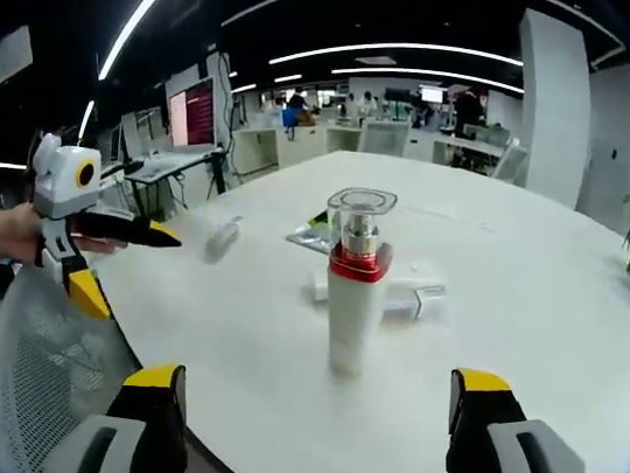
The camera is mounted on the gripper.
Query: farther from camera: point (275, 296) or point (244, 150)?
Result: point (244, 150)
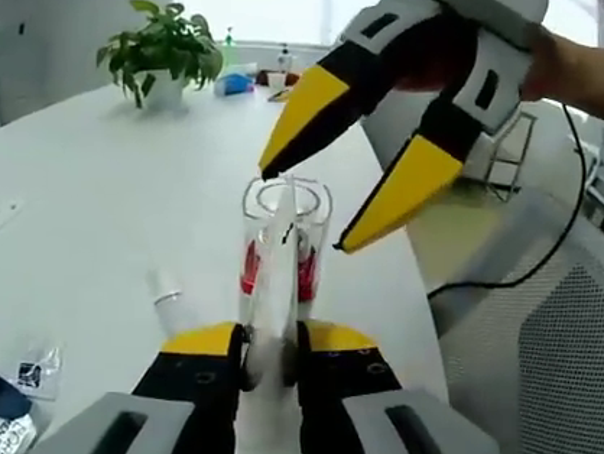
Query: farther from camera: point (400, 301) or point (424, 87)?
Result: point (400, 301)
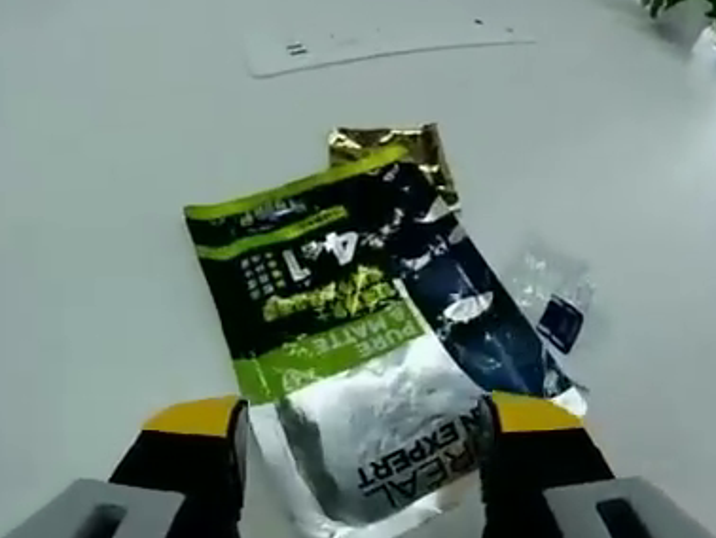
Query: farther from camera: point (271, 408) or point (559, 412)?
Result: point (271, 408)
